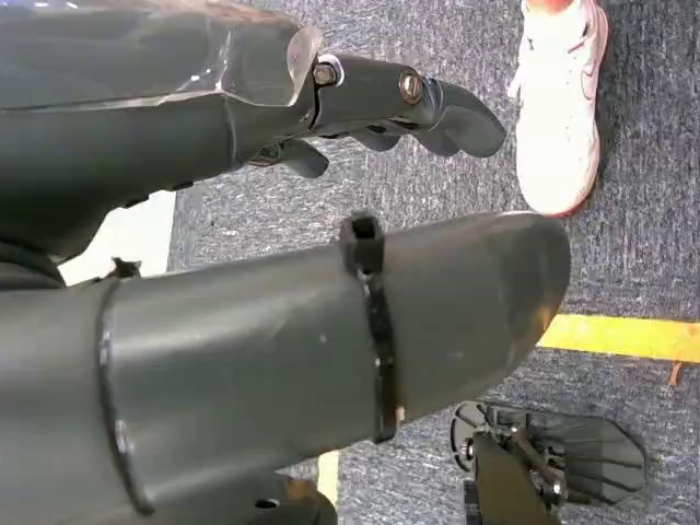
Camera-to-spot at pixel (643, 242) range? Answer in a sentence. The spot at pixel (643, 242) has a depth from the camera of 51.4cm.
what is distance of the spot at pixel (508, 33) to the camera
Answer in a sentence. From the viewpoint of this photo, the spot at pixel (508, 33) is 65.4cm away.
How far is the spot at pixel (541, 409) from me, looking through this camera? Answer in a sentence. The depth of the spot at pixel (541, 409) is 56.4cm.
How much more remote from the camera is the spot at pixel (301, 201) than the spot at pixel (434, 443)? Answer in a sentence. The front-to-back separation from the spot at pixel (434, 443) back to the spot at pixel (301, 201) is 22.1cm.
